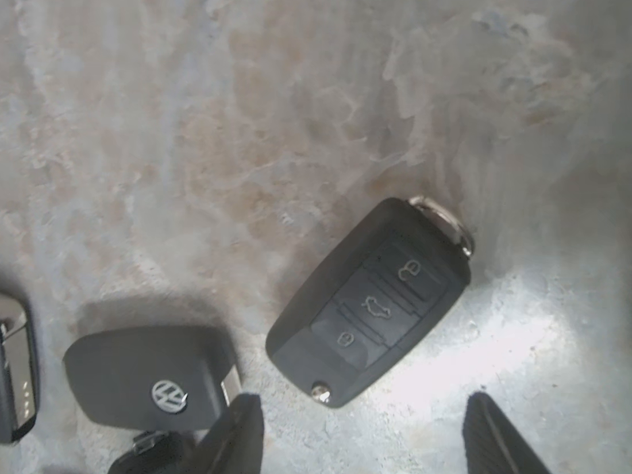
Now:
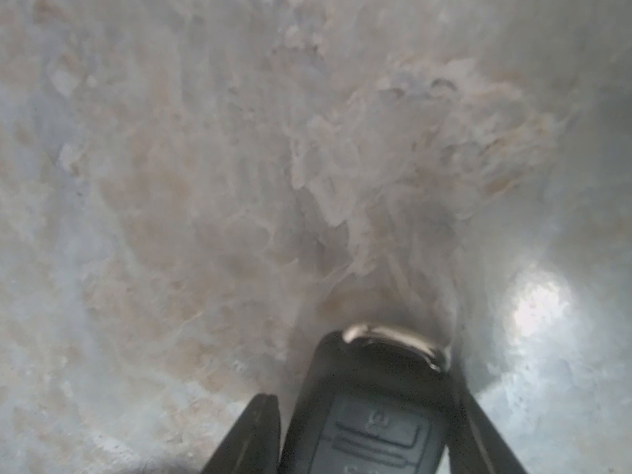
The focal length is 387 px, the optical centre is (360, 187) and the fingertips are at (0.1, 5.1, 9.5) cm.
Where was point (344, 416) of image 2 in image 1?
[388, 255]
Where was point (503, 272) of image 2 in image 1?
[519, 191]
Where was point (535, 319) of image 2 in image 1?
[531, 237]
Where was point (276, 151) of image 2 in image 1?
[379, 46]
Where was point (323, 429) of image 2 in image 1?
[365, 259]
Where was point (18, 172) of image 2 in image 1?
[167, 4]
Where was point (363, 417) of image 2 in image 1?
[401, 262]
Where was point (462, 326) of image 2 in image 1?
[475, 228]
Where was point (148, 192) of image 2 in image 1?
[267, 50]
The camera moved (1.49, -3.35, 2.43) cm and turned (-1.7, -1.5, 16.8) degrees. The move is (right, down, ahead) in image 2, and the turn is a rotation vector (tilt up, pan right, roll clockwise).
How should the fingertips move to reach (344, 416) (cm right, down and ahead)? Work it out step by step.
In image 1: (388, 255)
Lens distortion: small
Corrected for the turn = (388, 255) rotated by (1.7, 1.5, -16.8) degrees = (415, 231)
Shift in y = 231 − 416 = -185 px
Pixels from centre = 231 − 187 = 44 px
Depth = (focal length × move down − pixels from centre × move ahead) ÷ shift = (387 × (-3.35) − 44 × 2.43) ÷ (-185) = (-1296.45 − 106.92) ÷ (-185) = -1403.37 ÷ (-185) = 7.6 cm
Right of the camera ≈ -0.3 cm
Down from the camera ≈ 4.2 cm
Offset = (right, down, depth) − fingertips = (-0.3, 4.2, 7.6) − (0.1, 5.1, 9.5) = (-0.4, -0.9, -1.9) cm
Would the fingertips close on that exact spot? maybe
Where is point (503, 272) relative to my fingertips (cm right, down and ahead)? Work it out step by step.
In image 1: (519, 191)
Lens distortion: small
Corrected for the turn = (519, 191) rotated by (1.7, 1.5, -16.8) degrees = (524, 131)
Shift in y = 131 − 272 = -141 px
Pixels from centre = 131 − 187 = -56 px
Depth = (focal length × move down − pixels from centre × move ahead) ÷ shift = (387 × (-3.35) − (-56) × 2.43) ÷ (-141) = (-1296.45 − (-136.08)) ÷ (-141) = -1160.37 ÷ (-141) = 8.2 cm
Right of the camera = (x − centre x) × depth ÷ focal length = (503 − 360) × 8.2 ÷ 387 = 3.0 cm
Down from the camera = (y − centre y) × depth ÷ focal length = (272 − 187) × 8.2 ÷ 387 = 1.8 cm
Offset = (right, down, depth) − fingertips = (3.0, 1.8, 8.2) − (0.1, 5.1, 9.5) = (2.9, -3.3, -1.3) cm
Would the fingertips close on that exact spot? no
